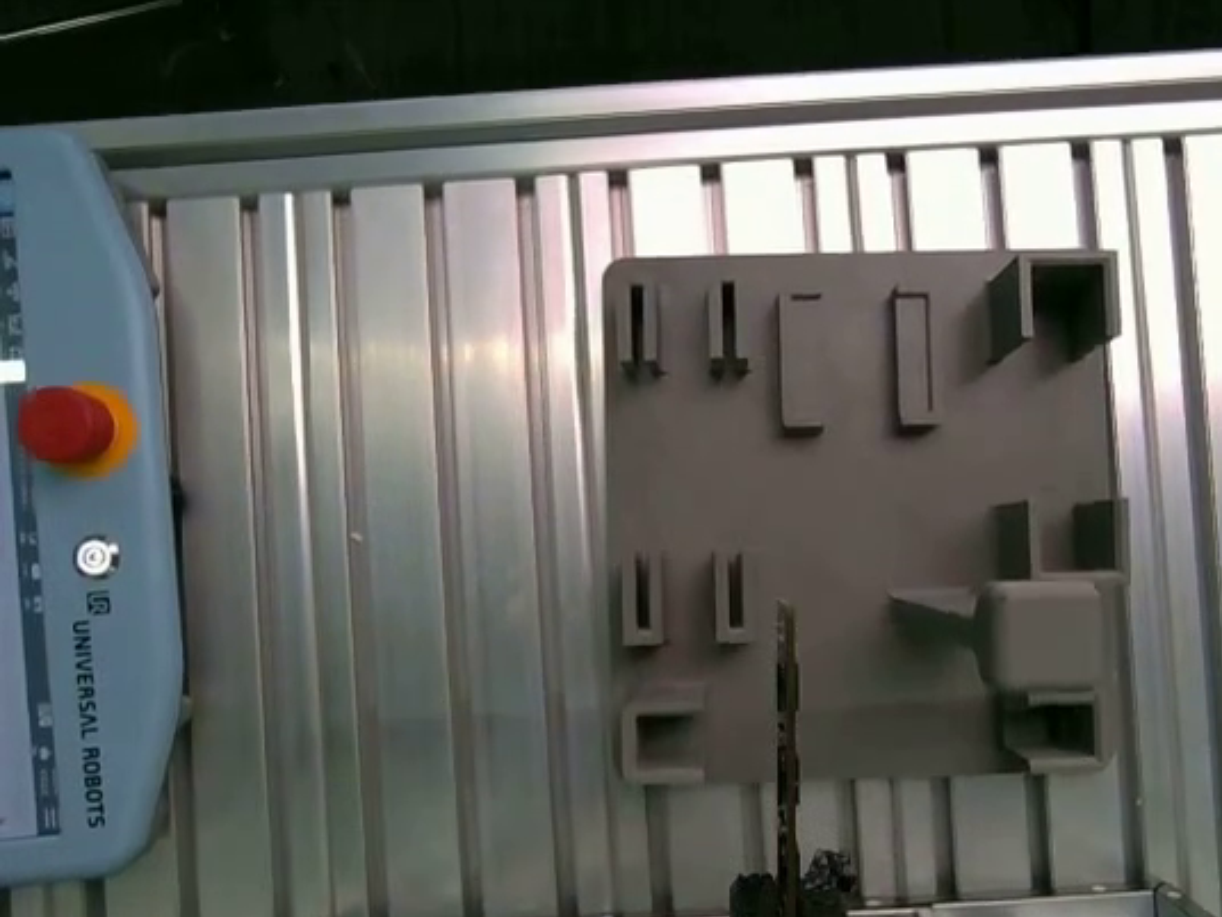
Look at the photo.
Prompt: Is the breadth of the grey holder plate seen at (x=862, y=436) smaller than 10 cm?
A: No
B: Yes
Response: A

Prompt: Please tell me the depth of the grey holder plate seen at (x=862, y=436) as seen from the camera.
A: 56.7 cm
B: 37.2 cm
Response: B

